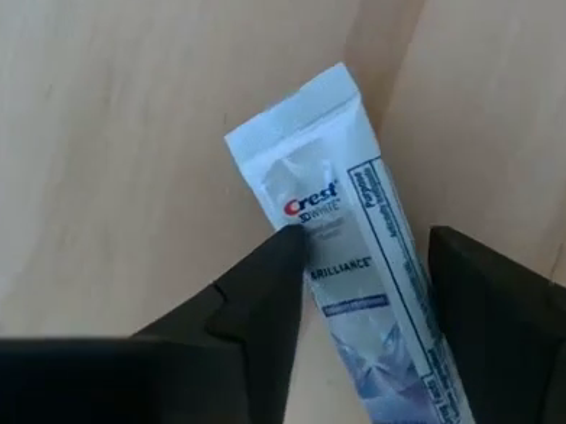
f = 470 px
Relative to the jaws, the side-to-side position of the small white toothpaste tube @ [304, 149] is 1.5 cm to the left.
